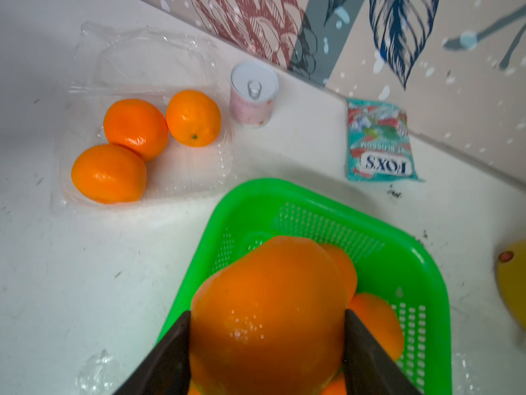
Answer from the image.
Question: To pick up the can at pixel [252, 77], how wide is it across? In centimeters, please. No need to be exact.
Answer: approximately 7 cm

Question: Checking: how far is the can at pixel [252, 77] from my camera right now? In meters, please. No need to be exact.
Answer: approximately 0.34 m

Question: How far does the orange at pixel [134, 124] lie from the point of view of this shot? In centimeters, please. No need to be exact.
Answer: approximately 27 cm

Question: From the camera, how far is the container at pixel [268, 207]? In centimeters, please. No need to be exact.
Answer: approximately 26 cm

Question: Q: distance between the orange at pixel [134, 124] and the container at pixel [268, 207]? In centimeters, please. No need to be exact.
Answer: approximately 19 cm

